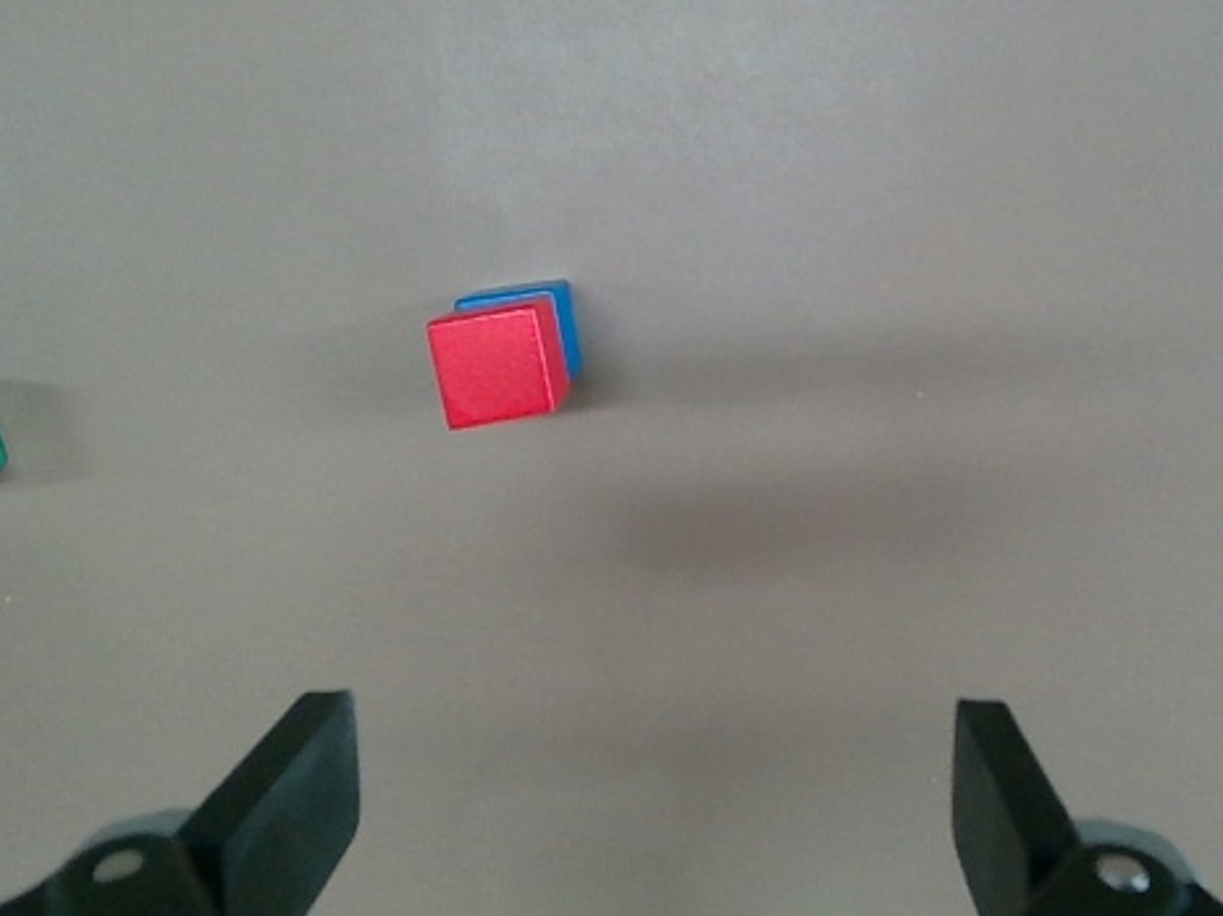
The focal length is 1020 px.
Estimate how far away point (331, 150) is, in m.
0.525
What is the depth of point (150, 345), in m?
0.539
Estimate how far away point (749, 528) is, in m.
0.560
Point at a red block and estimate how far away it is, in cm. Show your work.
Position in the image: (499, 360)
Endpoints: (490, 309), (509, 418)
Span in the image = √((509 - 490)² + (418 - 309)²) = 111 px
Physical span ≈ 4.9 cm
Depth = focal length · physical span / span in the image = 1020 · 4.9 / 111 = 45.0 cm
